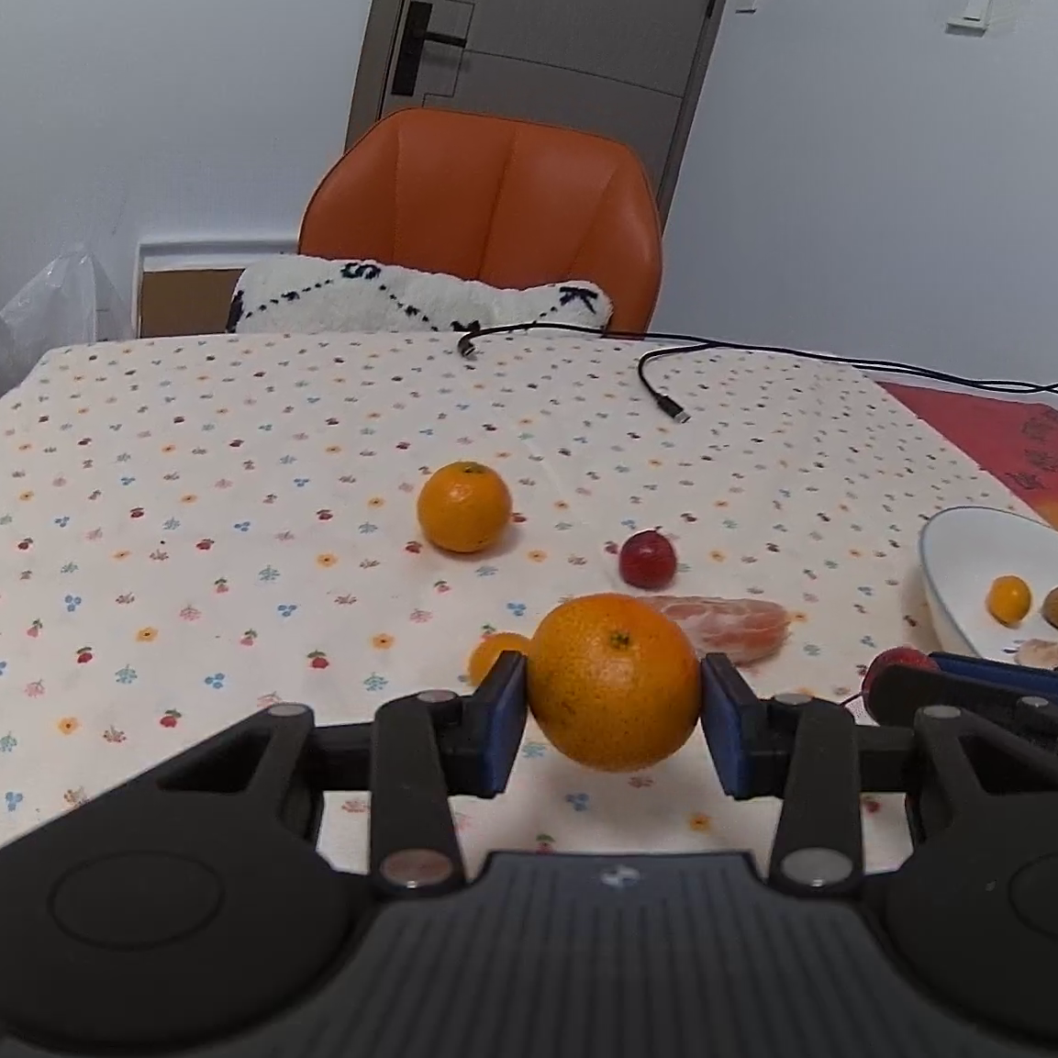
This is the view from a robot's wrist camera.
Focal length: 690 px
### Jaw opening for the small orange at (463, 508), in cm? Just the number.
3.9

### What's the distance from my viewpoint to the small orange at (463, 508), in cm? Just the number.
26.8

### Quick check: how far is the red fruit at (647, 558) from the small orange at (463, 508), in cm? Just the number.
7.8

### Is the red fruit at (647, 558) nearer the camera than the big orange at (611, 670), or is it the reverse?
big orange

